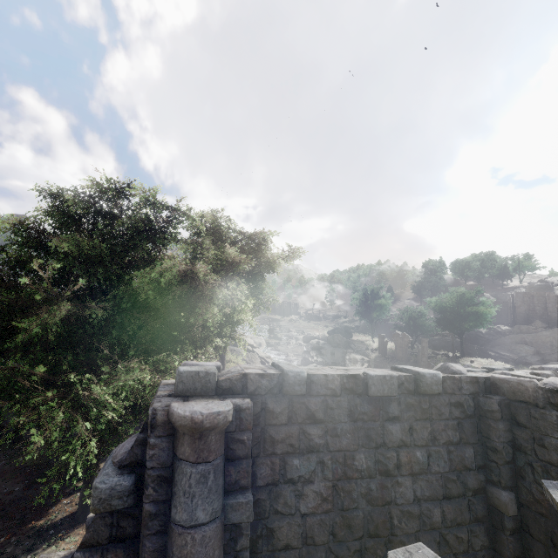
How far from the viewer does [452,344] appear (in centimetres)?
4469

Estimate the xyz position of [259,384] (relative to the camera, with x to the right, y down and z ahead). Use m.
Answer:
(-0.29, 1.58, 4.15)

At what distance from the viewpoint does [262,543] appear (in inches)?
153

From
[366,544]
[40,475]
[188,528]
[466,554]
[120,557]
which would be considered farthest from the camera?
[40,475]

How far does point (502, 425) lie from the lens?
4875mm

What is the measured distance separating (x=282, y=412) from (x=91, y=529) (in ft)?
8.72

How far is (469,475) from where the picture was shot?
16.0ft

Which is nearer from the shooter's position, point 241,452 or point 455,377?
point 241,452

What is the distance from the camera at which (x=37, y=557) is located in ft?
24.5

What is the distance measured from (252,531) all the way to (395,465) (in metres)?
2.41

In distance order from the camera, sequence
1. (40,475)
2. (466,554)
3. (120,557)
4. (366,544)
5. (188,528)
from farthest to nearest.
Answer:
(40,475), (466,554), (366,544), (120,557), (188,528)

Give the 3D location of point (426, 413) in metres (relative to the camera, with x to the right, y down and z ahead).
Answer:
(2.57, 2.34, 4.85)

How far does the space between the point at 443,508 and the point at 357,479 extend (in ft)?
5.54

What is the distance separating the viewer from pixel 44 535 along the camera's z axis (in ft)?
26.5

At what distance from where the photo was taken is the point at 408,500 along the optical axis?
4.51 metres

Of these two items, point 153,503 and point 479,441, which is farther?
point 479,441

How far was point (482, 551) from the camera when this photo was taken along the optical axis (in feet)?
15.5

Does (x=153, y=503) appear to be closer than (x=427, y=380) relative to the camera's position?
Yes

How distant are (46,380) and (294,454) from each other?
14.6 feet

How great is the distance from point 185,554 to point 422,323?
58.8 meters

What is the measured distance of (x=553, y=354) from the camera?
4888cm

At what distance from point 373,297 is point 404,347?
22429 mm

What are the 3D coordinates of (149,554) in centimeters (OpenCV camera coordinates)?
(-151, 323, 326)
